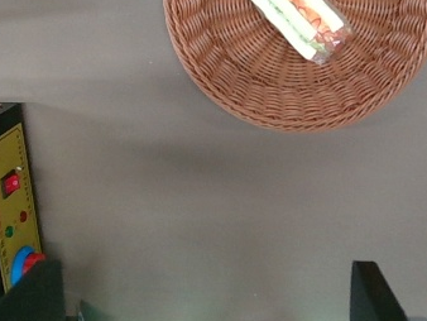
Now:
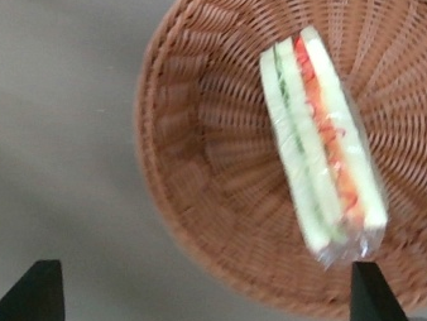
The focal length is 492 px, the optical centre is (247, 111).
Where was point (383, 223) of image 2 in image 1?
[342, 25]
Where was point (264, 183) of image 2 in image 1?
[274, 59]
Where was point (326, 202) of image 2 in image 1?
[305, 30]
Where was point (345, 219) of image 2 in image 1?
[318, 32]
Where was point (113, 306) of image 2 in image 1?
[217, 193]
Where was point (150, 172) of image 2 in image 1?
[200, 78]
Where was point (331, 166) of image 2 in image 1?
[300, 10]
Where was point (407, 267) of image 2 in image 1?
[388, 64]
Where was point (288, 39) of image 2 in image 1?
out of view
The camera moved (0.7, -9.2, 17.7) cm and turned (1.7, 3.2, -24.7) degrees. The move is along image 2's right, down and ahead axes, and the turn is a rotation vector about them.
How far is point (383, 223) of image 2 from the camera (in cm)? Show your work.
Match in image 1: (342, 25)
Lens distortion: small
Corrected for the turn = (342, 25) rotated by (-1.7, -3.2, 24.7) degrees = (338, 81)
Shift in y = 81 − 223 = -142 px
Pixels from centre = 81 − 111 = -30 px
Depth = (focal length × move down − pixels from centre × move ahead) ÷ shift = (492 × (-9.2) − (-30) × 17.7) ÷ (-142) = (-4526.4 − (-531)) ÷ (-142) = -3995.4 ÷ (-142) = 28.1 cm
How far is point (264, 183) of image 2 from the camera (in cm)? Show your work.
Match in image 1: (274, 59)
Lens distortion: small
Corrected for the turn = (274, 59) rotated by (-1.7, -3.2, 24.7) degrees = (263, 84)
Shift in y = 84 − 183 = -99 px
Pixels from centre = 84 − 111 = -27 px
Depth = (focal length × move down − pixels from centre × move ahead) ÷ shift = (492 × (-9.2) − (-27) × 17.7) ÷ (-99) = (-4526.4 − (-477.9)) ÷ (-99) = -4048.5 ÷ (-99) = 40.9 cm
